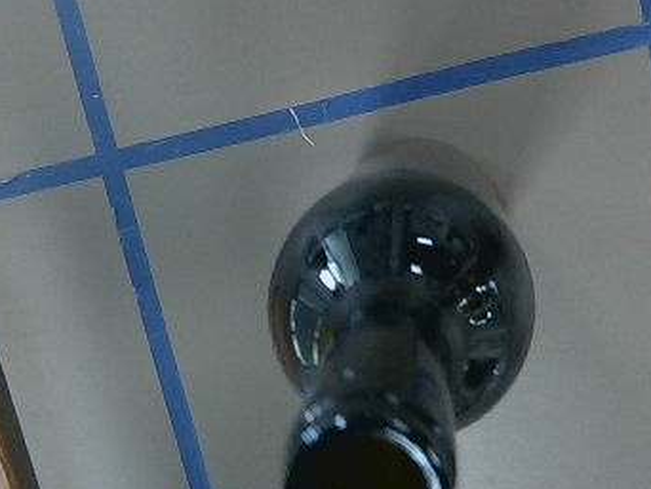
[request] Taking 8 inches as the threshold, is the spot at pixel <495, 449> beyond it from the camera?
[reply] yes
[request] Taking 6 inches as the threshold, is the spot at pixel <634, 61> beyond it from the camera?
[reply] yes
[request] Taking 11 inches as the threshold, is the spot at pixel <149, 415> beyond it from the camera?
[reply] yes
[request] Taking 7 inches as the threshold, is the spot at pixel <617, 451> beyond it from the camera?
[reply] yes
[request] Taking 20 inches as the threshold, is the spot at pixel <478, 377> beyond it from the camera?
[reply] no
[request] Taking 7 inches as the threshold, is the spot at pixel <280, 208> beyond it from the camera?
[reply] yes
